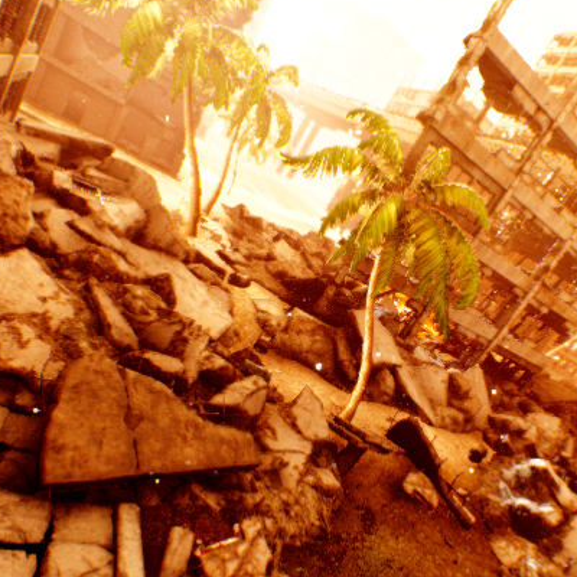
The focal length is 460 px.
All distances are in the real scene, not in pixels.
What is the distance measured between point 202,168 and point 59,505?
67.8 metres

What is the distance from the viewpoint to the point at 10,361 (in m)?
8.28

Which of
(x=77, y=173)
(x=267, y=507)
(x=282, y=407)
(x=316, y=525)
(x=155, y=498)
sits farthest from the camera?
(x=77, y=173)

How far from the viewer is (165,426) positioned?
25.8ft

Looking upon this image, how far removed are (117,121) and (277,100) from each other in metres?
12.4

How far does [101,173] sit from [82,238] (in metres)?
4.11

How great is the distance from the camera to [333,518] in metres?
10.5

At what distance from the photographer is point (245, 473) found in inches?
370

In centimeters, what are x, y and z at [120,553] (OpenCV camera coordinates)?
(-219, 353, 618)

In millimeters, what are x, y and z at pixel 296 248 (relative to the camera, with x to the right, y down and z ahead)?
(622, -2153, 26609)

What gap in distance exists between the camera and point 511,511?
44.4 ft

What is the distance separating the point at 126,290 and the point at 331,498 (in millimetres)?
6969

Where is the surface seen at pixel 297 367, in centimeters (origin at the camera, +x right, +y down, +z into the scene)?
(43, 294, 1687)

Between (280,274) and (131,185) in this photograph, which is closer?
(131,185)

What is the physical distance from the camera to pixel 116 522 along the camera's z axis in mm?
6654

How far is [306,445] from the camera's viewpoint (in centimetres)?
1101

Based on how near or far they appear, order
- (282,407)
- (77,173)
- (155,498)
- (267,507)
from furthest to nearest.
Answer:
(77,173), (282,407), (267,507), (155,498)

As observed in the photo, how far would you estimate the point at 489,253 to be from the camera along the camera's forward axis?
20.2 meters

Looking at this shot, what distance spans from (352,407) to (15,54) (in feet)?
52.8

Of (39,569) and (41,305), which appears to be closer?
(39,569)

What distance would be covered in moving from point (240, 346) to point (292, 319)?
2572 mm

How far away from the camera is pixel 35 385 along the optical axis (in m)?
8.24
